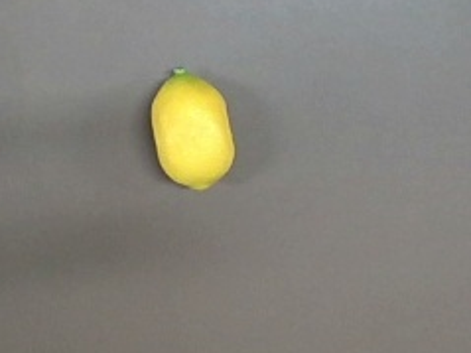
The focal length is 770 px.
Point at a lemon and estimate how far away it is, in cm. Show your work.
Location: (192, 131)
Edges: (179, 67), (203, 187)
Apparent span = sqrt((203 - 179)**2 + (187 - 67)**2) = 122 px
Actual span ~ 9.2 cm
Distance from the camera = focal length * actual span / apparent span = 770 * 9.2 / 122 = 58.1 cm
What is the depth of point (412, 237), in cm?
62.7
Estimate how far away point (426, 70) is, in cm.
61.0
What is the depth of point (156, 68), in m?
0.604
